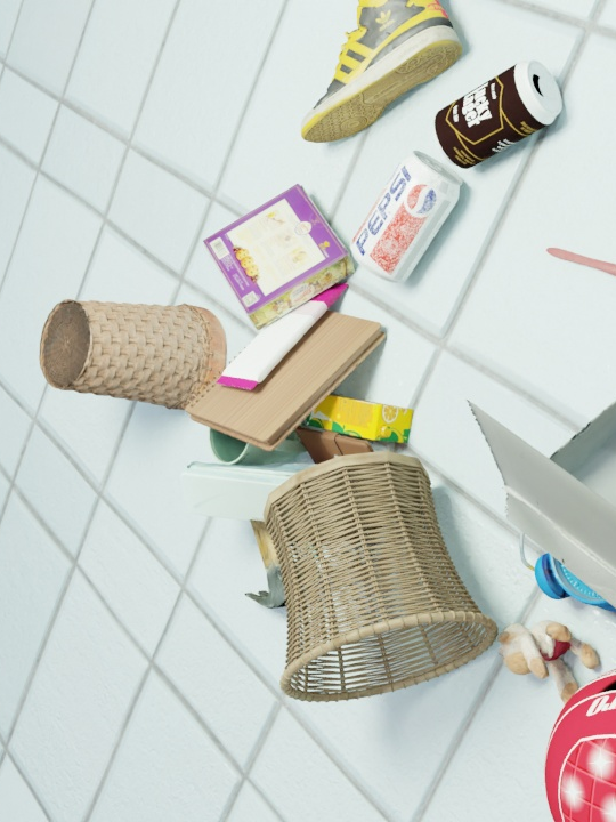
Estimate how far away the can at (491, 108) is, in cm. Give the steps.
Edges: (440, 145), (557, 81)
True size: about 14.2 cm
Apparent size = sqrt((557 - 440)^2 + (145 - 81)^2) = 133 px
Focal length: about 1050 px
Distance from the camera = focal length * true size / apparent size = 1050 * 14.2 / 133 = 112.1 cm
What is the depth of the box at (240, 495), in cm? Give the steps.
Edges: (186, 468), (310, 467)
True size: about 15.1 cm
Apparent size = sqrt((310 - 186)^2 + (468 - 467)^2) = 124 px
Distance from the camera = focal length * true size / apparent size = 1050 * 15.1 / 124 = 127.9 cm
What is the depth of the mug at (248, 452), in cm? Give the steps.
Edges: (211, 448), (306, 450)
True size: about 11.9 cm
Apparent size = sqrt((306 - 211)^2 + (450 - 448)^2) = 95 px
Distance from the camera = focal length * true size / apparent size = 1050 * 11.9 / 95 = 131.5 cm
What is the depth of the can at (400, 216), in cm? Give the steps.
Edges: (439, 161), (369, 271)
True size: about 14.8 cm
Apparent size = sqrt((439 - 369)^2 + (271 - 161)^2) = 130 px
Distance from the camera = focal length * true size / apparent size = 1050 * 14.8 / 130 = 119.5 cm
